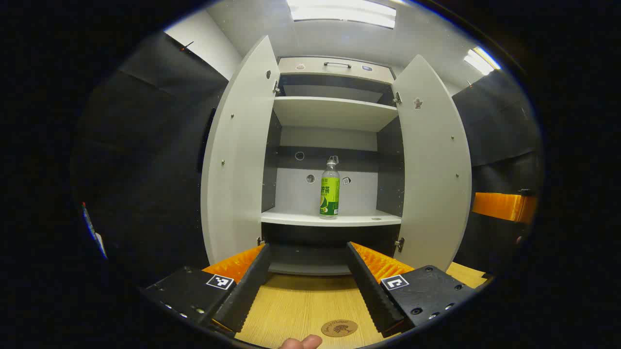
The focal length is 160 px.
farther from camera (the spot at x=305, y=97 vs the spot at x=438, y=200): the spot at x=305, y=97
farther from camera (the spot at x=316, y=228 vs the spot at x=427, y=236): the spot at x=316, y=228
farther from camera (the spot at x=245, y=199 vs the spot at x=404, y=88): the spot at x=404, y=88
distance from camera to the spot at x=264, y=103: 0.359 m
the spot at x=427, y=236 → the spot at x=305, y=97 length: 0.593 m
